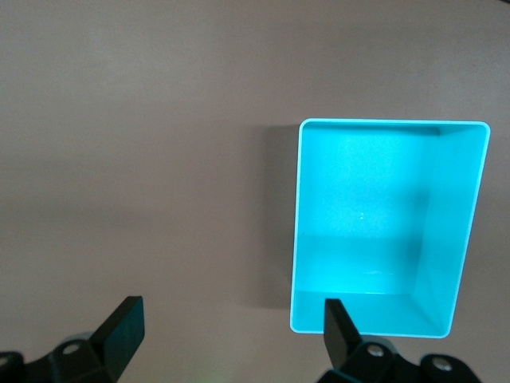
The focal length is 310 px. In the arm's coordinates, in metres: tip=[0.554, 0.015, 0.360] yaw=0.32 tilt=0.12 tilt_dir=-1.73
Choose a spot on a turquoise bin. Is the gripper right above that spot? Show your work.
Turquoise bin: pixel (386, 195)
Spot straight below the gripper: (260, 179)
Gap right in the picture ≈ 0.209 m
Gap up in the picture ≈ -0.024 m
Picture right, in the arm's axes = (cos(yaw), sin(yaw)) = (cos(0.32), sin(0.32)) = (0.949, 0.315)
Picture up, in the arm's axes = (-sin(yaw), cos(yaw)) = (-0.315, 0.949)
Move = gap right × picture right + gap up × picture up = 0.209 × (0.949, 0.315) + (-0.024) × (-0.315, 0.949) = (0.206, 0.043) m
Target = tip + move = (0.554, 0.015) + (0.206, 0.043) = (0.760, 0.058) m
Length of the move = √(0.206² + 0.043²) = 0.210 m
Lined up (within 0.02 m)? 0.210 ≥ 0.02, so no
